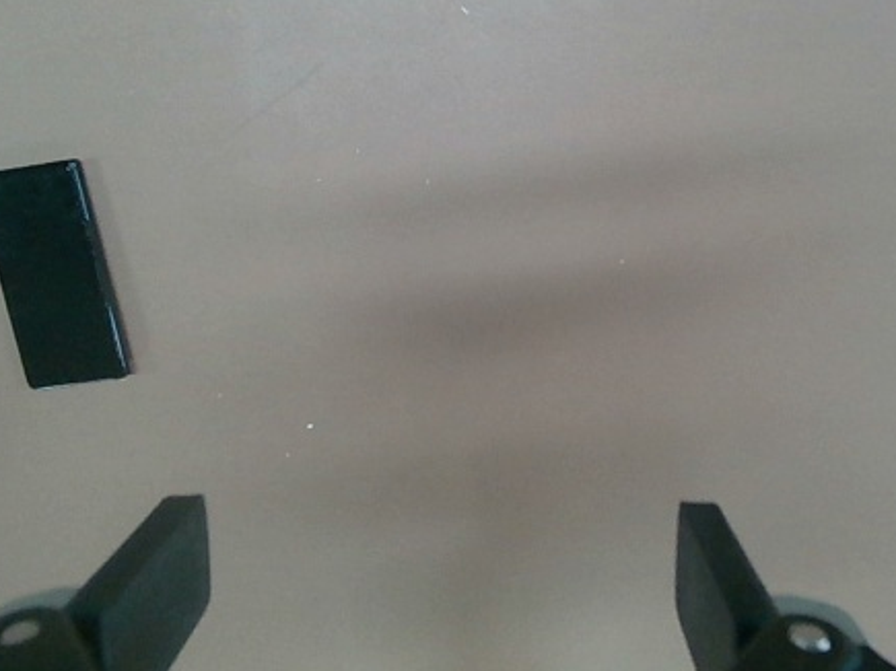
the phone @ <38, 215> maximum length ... 15.8 cm.
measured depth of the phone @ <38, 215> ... 54.6 cm.
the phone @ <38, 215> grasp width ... 7.6 cm.
